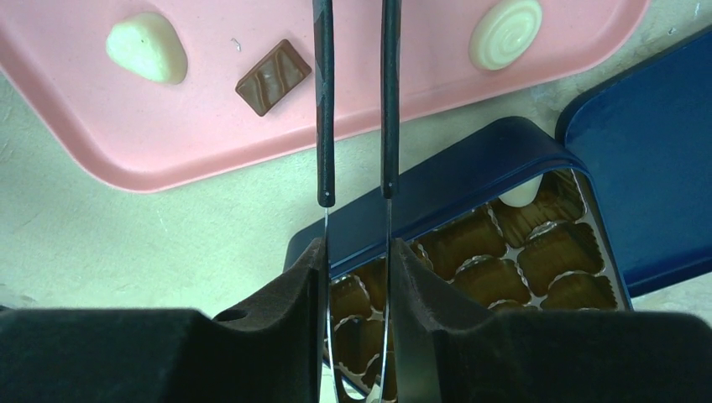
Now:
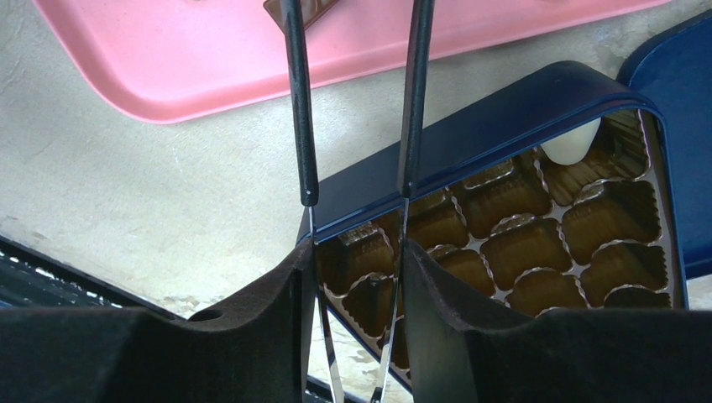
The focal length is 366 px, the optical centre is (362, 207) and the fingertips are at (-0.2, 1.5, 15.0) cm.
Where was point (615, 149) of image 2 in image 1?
[559, 191]
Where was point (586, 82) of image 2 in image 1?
[525, 142]
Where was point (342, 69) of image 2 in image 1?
[311, 136]
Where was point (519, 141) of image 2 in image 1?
[470, 199]
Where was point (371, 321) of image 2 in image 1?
[355, 358]
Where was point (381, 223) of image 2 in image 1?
[357, 273]
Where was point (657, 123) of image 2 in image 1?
[586, 178]
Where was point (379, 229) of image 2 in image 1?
[355, 276]
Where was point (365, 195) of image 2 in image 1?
[348, 241]
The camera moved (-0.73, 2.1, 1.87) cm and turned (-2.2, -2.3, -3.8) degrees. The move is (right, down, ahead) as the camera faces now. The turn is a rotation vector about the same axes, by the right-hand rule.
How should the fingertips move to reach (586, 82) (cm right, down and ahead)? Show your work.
Same point in image 1: (525, 142)
Lens distortion: small
Corrected for the turn = (525, 142) rotated by (2.2, 2.3, 3.8) degrees = (549, 138)
Disparity in y = 138 − 82 = 56 px
Pixels from centre = 138 − 207 = -69 px
Depth = (focal length × move down − pixels from centre × move ahead) / disparity = (366 × 2.1 − (-69) × 1.87) / 56 = (768.6 − (-129.03)) / 56 = 897.63 / 56 = 16.0 cm
Right of the camera = (x − centre x) × depth / focal length = (586 − 362) × 16.0 / 366 = 9.8 cm
Down from the camera = (y − centre y) × depth / focal length = (82 − 207) × 16.0 / 366 = -5.5 cm
Offset = (right, down, depth) − fingertips = (9.8, -5.5, 16.0) − (-0.2, 1.5, 15.0) = (10.0, -7.0, 1.0) cm
If I closed now, would that point be between the fingertips? no
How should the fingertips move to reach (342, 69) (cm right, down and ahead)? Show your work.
Same point in image 1: (311, 136)
Lens distortion: small
Corrected for the turn = (311, 136) rotated by (2.2, 2.3, 3.8) degrees = (331, 119)
Disparity in y = 119 − 69 = 50 px
Pixels from centre = 119 − 207 = -88 px
Depth = (focal length × move down − pixels from centre × move ahead) / disparity = (366 × 2.1 − (-88) × 1.87) / 50 = (768.6 − (-164.56)) / 50 = 933.16 / 50 = 18.7 cm
Right of the camera = (x − centre x) × depth / focal length = (342 − 362) × 18.7 / 366 = -1.0 cm
Down from the camera = (y − centre y) × depth / focal length = (69 − 207) × 18.7 / 366 = -7.1 cm
Offset = (right, down, depth) − fingertips = (-1.0, -7.1, 18.7) − (-0.2, 1.5, 15.0) = (-0.8, -8.6, 3.7) cm
If I closed now, would that point be between the fingertips? no
